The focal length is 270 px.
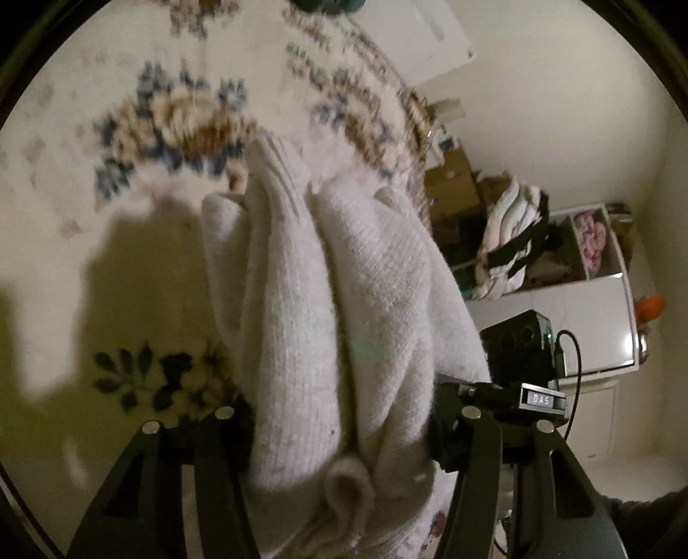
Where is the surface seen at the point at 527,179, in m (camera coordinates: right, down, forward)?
(1.626, -1.002, 1.783)

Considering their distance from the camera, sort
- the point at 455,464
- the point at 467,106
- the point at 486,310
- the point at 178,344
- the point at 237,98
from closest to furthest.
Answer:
the point at 455,464, the point at 178,344, the point at 237,98, the point at 467,106, the point at 486,310

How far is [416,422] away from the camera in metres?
0.076

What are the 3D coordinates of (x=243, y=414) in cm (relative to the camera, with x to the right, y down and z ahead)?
(-3.5, 4.3, 7.9)

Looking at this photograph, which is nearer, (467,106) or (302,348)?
(302,348)

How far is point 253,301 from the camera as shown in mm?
95

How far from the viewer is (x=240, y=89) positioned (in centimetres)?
24.8

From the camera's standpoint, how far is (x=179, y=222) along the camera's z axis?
7.44 inches

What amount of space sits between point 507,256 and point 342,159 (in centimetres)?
148.3

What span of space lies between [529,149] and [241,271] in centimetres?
233.8

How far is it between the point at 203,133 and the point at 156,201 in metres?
0.096

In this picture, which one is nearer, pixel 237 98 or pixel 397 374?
pixel 397 374

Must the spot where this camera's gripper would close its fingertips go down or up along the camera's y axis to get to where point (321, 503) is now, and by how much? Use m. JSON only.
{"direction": "down", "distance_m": 0.040}

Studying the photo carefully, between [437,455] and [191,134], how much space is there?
30.8 cm

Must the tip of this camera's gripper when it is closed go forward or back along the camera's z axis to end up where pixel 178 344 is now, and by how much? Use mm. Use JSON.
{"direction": "forward", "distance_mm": 48}

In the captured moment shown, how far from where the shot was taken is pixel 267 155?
0.100m

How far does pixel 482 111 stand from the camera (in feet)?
4.302

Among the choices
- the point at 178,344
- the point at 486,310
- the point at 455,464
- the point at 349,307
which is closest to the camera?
the point at 455,464

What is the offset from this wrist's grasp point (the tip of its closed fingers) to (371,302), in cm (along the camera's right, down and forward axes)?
(0.9, -3.1, -4.0)

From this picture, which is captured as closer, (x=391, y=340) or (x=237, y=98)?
(x=391, y=340)

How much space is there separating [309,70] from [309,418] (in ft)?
1.877

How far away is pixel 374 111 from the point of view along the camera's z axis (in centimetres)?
59.0

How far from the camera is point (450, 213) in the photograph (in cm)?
182.8

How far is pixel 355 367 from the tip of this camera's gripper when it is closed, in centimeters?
4.6

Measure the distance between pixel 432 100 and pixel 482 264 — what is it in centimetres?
114.7

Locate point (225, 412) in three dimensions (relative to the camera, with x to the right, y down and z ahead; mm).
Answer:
(-42, 42, 77)

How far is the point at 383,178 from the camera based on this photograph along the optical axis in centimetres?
53.1
